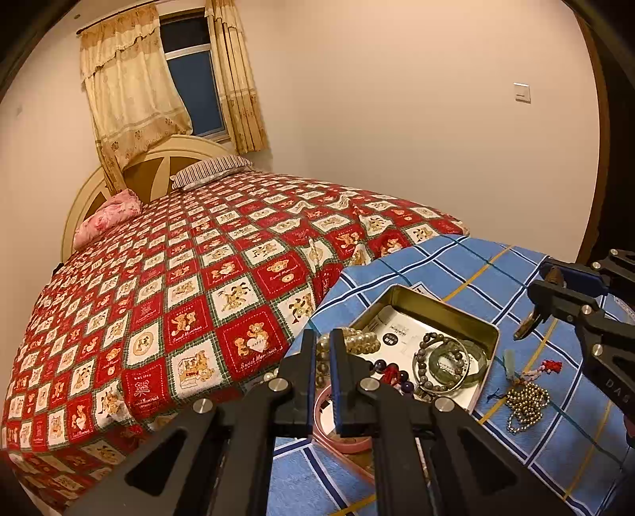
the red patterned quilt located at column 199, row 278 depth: 44.9 cm
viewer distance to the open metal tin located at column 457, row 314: 24.2 cm
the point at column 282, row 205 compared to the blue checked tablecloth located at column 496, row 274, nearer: the blue checked tablecloth located at column 496, row 274
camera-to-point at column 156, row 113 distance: 128.7 cm
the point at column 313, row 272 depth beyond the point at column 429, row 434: 35.7 cm
